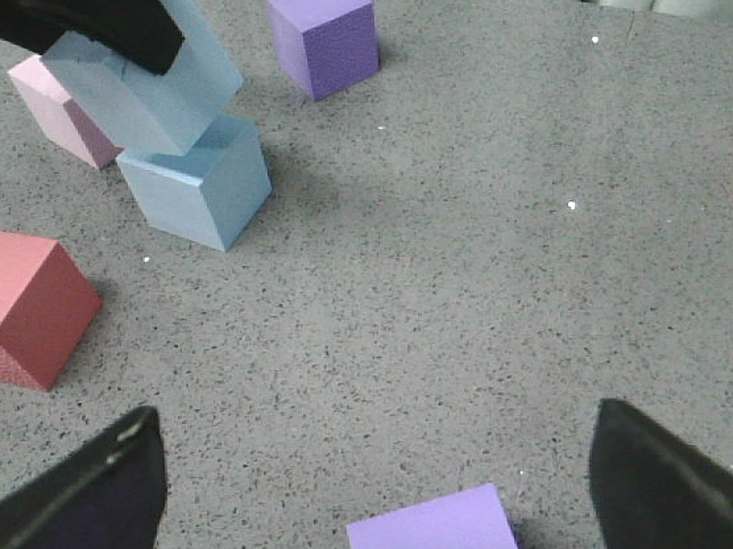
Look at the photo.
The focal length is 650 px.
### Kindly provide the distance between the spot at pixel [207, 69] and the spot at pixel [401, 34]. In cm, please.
about 25.0 cm

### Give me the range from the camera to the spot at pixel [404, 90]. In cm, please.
about 50.3 cm

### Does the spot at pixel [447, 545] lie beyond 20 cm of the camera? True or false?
true

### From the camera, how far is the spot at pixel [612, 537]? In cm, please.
about 10.8 cm

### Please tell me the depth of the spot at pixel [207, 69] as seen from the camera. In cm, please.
about 34.3 cm

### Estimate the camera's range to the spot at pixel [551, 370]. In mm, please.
about 353 mm

